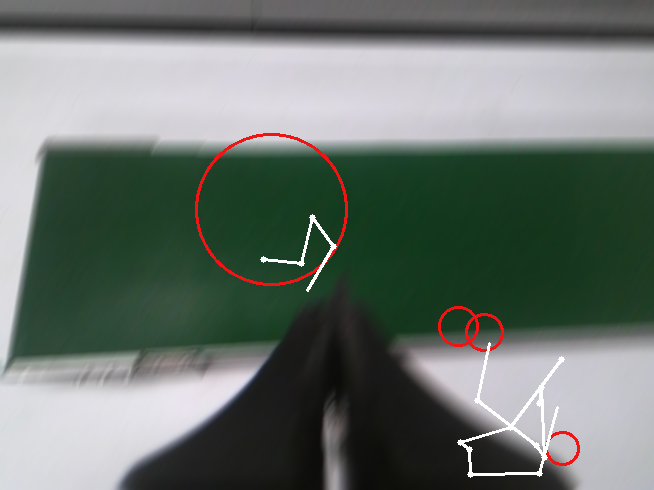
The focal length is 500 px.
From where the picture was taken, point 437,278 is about 13.9 inches away.
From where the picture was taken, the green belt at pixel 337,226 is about 14.2 inches away.
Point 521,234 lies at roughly 14.7 inches from the camera.
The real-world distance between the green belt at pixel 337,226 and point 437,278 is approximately 3.1 inches.
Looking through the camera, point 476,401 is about 15.3 inches away.
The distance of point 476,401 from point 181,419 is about 8.7 inches.
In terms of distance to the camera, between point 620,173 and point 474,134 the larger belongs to point 474,134.
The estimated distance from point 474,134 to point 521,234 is 5.8 inches.
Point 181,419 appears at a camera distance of 14.2 inches.
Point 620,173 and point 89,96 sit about 17.9 inches from each other.
